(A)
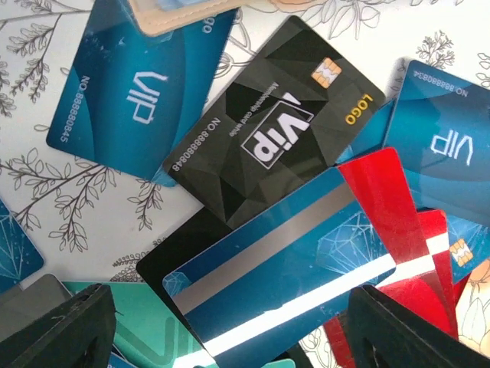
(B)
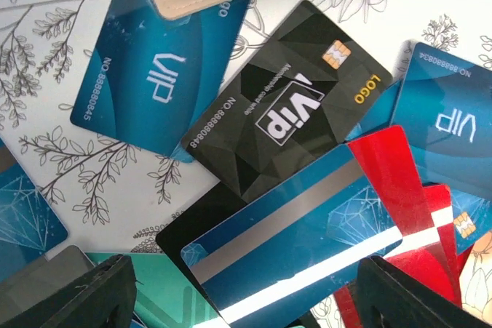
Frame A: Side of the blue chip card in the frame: left.
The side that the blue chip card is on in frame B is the left.
